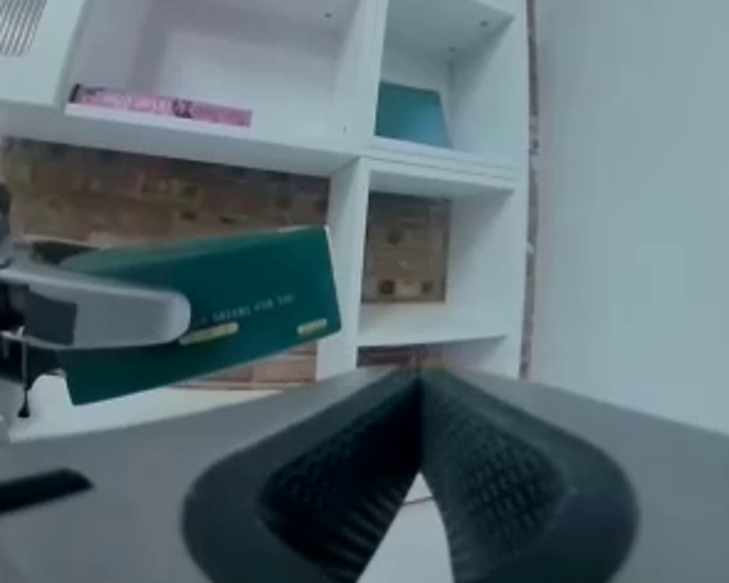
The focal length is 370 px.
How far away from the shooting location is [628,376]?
28.78 inches

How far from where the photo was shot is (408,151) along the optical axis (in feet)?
1.666

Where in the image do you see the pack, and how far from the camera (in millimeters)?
[211,292], 195 millimeters

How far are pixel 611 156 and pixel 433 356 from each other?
2.047 feet

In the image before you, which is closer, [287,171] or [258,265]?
[258,265]

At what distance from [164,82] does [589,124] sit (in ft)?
3.192

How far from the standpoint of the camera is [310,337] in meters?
0.231

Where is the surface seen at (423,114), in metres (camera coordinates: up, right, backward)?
(0.365, 0.121, -0.707)

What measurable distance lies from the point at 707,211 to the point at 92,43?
1.062 meters

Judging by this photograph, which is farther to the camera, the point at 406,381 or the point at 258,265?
the point at 258,265

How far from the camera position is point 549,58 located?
84.6cm

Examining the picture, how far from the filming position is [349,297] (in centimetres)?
52.2

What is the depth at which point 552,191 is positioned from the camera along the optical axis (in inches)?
35.97

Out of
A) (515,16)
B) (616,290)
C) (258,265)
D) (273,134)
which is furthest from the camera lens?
(616,290)

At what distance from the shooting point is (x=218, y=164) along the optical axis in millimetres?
720

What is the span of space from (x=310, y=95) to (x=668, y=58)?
30.59 inches

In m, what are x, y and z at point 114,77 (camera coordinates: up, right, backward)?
(0.328, -0.437, -0.508)

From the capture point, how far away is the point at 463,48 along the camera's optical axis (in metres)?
0.664
